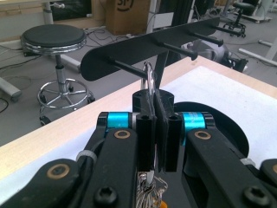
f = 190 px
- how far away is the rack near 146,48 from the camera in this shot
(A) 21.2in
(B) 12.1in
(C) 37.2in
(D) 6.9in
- (D)
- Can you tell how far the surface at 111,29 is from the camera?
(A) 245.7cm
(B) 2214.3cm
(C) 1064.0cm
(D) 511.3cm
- (A)
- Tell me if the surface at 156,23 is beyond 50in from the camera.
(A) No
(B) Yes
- (B)
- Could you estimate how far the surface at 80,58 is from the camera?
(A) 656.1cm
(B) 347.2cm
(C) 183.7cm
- (C)
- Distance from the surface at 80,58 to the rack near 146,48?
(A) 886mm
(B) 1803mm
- (B)
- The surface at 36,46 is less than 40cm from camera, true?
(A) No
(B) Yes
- (A)
